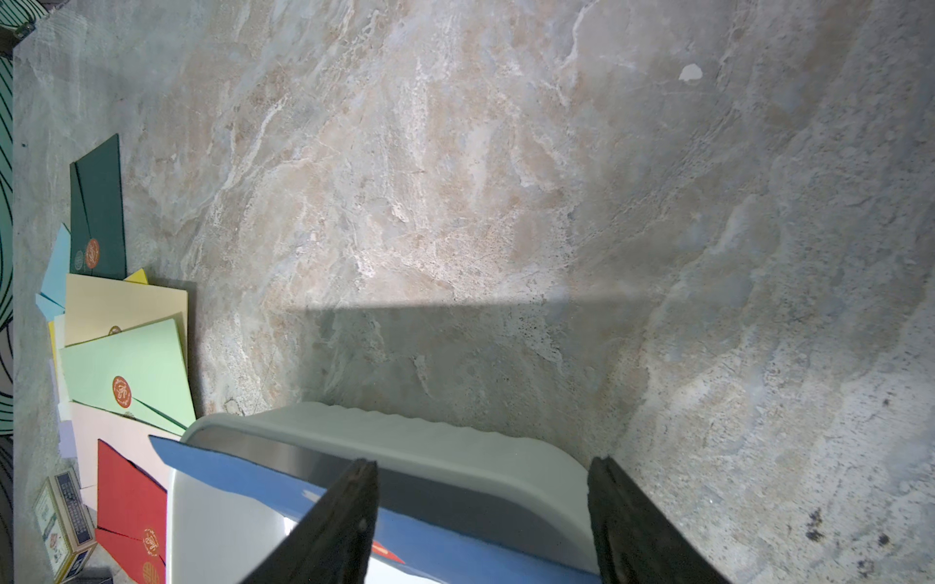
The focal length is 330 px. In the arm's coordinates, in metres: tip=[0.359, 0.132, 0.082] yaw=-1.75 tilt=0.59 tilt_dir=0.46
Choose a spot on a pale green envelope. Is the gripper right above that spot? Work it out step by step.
Pale green envelope: pixel (138, 355)
Going straight down, the gripper lands at: (535, 394)
Offset right in the picture ≈ -0.364 m
Offset up in the picture ≈ -0.010 m, after correcting for the viewing angle (in raw pixels, the point is above the landing spot)
Picture right, in the arm's axes = (cos(yaw), sin(yaw)) = (cos(-1.75), sin(-1.75)) = (-0.178, -0.984)
Picture up, in the arm's axes = (-sin(yaw), cos(yaw)) = (0.984, -0.178)
Move = offset right * picture right + offset up * picture up = -0.364 * (-0.178, -0.984) + (-0.010) * (0.984, -0.178) = (0.055, 0.360) m
New position = tip + move = (0.359, 0.132) + (0.055, 0.360) = (0.414, 0.492) m
Length of the move = sqrt(0.055^2 + 0.360^2) = 0.364 m
Lined up (within 0.02 m)? 0.364 >= 0.02, so no
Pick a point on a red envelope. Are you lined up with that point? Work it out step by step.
Red envelope: pixel (131, 495)
Going straight down, the gripper lands at: (535, 394)
Offset right in the picture ≈ -0.390 m
Offset up in the picture ≈ -0.138 m
Picture right, in the arm's axes = (cos(yaw), sin(yaw)) = (cos(-1.75), sin(-1.75)) = (-0.178, -0.984)
Picture up, in the arm's axes = (-sin(yaw), cos(yaw)) = (0.984, -0.178)
Move = offset right * picture right + offset up * picture up = -0.390 * (-0.178, -0.984) + (-0.138) * (0.984, -0.178) = (-0.066, 0.408) m
New position = tip + move = (0.359, 0.132) + (-0.066, 0.408) = (0.293, 0.540) m
Length of the move = sqrt((-0.066)^2 + 0.408^2) = 0.413 m
Lined up (within 0.02 m)? 0.413 >= 0.02, so no
